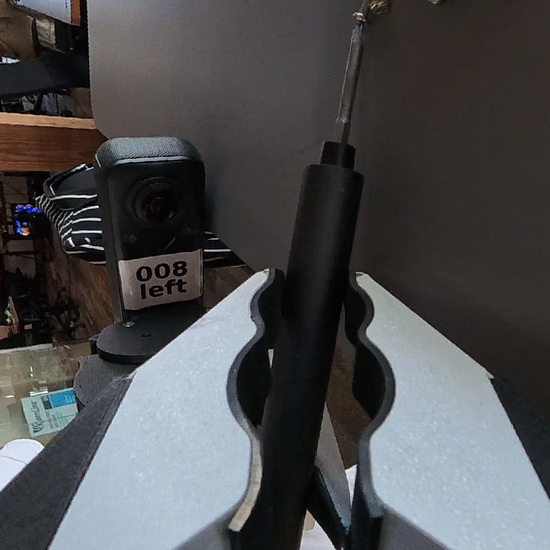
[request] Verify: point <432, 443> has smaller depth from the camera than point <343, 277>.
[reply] Yes.
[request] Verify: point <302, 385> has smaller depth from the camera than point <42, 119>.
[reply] Yes.
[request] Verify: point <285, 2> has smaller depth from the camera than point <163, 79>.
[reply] Yes.
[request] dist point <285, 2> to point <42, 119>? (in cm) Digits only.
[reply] 356.9
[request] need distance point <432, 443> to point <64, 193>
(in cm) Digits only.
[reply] 144.0
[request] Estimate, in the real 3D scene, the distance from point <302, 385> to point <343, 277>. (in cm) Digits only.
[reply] 3.1
